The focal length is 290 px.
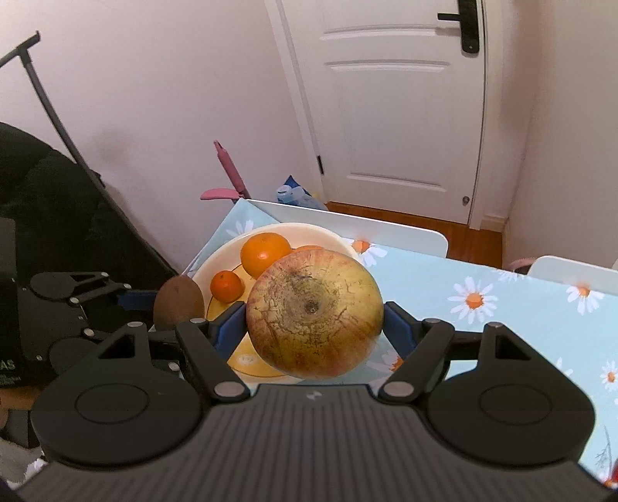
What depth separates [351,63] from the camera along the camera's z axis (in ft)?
3.164

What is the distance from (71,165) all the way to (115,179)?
0.606 feet

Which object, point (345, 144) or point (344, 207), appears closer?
point (345, 144)

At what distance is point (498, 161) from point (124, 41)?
1.344m

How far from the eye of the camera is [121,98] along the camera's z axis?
551mm

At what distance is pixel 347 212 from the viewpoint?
1.521m

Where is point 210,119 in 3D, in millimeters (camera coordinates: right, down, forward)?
(-337, -398, 845)

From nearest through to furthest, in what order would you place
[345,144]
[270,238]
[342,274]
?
[342,274]
[270,238]
[345,144]

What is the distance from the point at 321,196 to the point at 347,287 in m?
1.474

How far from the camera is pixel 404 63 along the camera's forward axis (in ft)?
2.865

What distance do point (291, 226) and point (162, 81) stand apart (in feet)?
2.160

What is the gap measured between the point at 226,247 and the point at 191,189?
0.604 metres

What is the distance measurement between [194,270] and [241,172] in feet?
2.575

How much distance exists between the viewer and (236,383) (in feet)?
0.197

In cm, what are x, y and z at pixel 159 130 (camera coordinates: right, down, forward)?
(-43.3, -31.1, 68.7)

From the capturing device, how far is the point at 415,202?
4.380ft

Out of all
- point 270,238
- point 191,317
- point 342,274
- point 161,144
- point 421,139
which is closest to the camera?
point 342,274

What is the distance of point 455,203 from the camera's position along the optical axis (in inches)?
48.32

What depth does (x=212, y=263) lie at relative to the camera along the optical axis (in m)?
0.334

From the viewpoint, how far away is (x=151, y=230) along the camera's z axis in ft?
2.434

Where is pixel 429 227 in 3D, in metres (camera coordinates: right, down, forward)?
(0.570, -0.067, 1.337)

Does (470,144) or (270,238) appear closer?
(270,238)

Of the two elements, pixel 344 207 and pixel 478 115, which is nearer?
pixel 478 115
